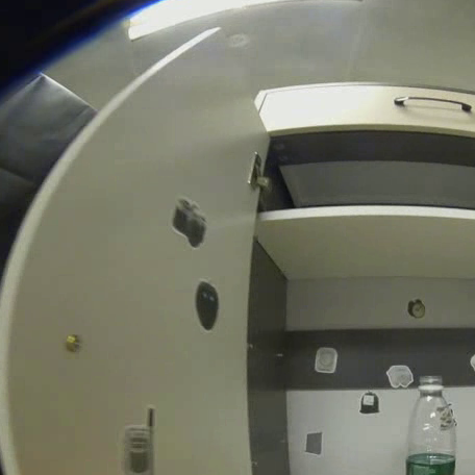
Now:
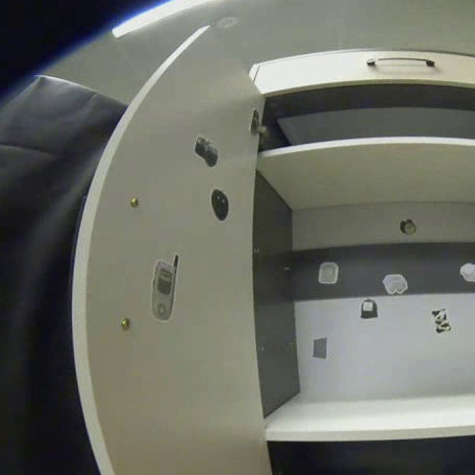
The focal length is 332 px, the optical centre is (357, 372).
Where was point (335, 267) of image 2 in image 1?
[334, 353]
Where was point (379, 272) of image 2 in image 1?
[382, 361]
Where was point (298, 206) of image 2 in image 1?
[295, 276]
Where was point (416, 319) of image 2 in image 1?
[419, 414]
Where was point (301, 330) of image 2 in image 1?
[293, 422]
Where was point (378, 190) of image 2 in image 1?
[389, 264]
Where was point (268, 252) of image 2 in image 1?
[260, 332]
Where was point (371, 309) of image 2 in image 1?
[372, 404]
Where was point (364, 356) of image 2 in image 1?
[361, 454]
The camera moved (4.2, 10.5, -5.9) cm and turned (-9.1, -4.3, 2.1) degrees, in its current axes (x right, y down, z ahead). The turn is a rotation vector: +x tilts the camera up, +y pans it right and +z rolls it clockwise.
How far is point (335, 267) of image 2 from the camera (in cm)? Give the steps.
Same point in image 1: (334, 353)
Lens distortion: too large to triangulate
Depth by eye ≈ 63.1 cm
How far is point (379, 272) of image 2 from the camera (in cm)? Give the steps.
Same point in image 1: (382, 361)
Lens distortion: too large to triangulate
Depth by eye ≈ 62.9 cm
